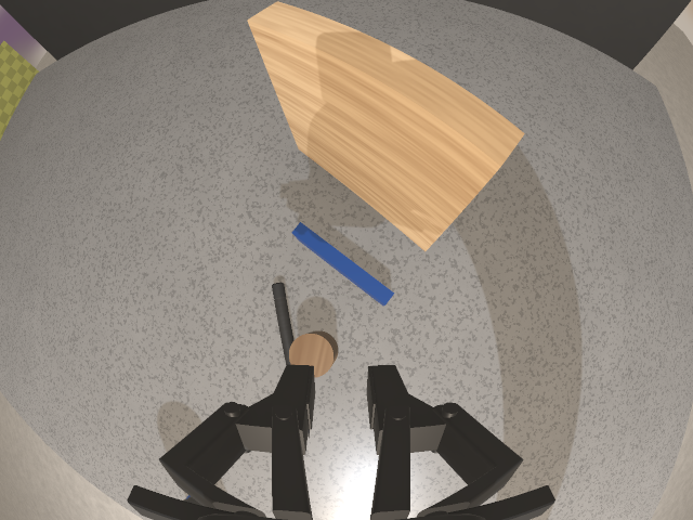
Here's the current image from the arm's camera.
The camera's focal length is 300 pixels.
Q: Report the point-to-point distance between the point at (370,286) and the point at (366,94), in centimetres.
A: 12.8 cm
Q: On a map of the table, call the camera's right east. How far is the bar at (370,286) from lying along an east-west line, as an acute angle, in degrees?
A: 38 degrees
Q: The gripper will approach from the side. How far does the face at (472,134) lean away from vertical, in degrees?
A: 89 degrees
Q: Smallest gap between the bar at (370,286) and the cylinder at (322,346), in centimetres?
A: 4.3 cm
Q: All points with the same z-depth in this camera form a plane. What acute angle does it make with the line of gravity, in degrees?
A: 79 degrees
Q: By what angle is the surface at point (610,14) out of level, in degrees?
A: 90 degrees
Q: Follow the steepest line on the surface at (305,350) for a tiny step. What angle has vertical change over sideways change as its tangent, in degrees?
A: 0 degrees
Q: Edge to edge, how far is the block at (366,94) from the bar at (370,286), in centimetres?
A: 4.4 cm
